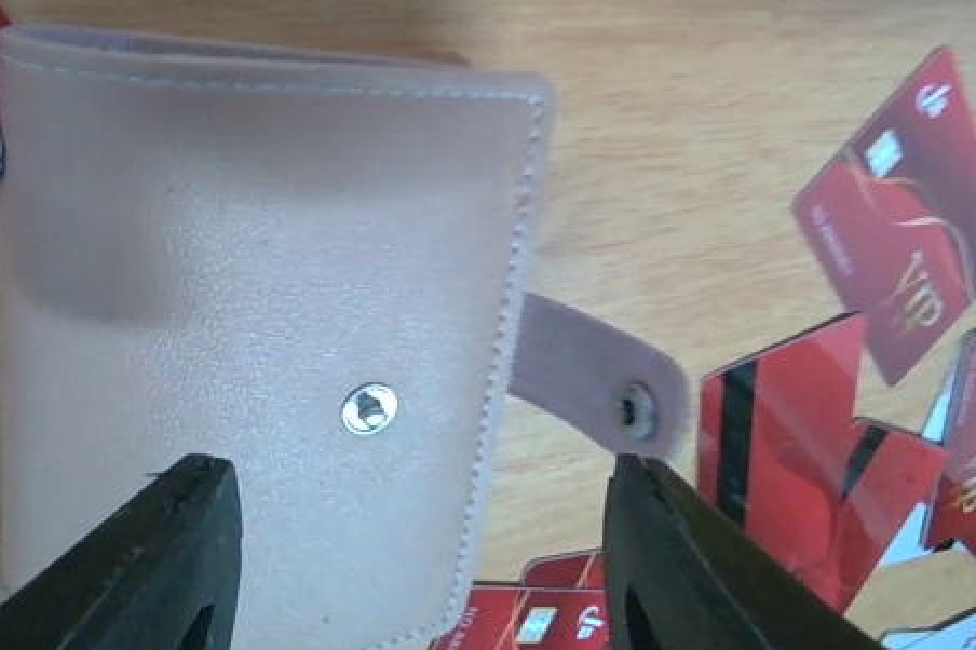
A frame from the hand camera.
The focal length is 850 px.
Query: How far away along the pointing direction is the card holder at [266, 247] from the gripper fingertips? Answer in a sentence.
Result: Projected onto the approach axis, the distance from the fingertips to the card holder at [266, 247] comes to 0.027 m.
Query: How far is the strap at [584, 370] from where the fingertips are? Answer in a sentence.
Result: The Euclidean distance from the gripper fingertips to the strap at [584, 370] is 0.062 m.
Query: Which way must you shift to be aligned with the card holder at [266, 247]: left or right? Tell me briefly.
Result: The card holder at [266, 247] lies to the gripper's left.
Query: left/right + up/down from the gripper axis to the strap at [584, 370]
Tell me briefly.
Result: It's 0.028 m right and 0.020 m down.
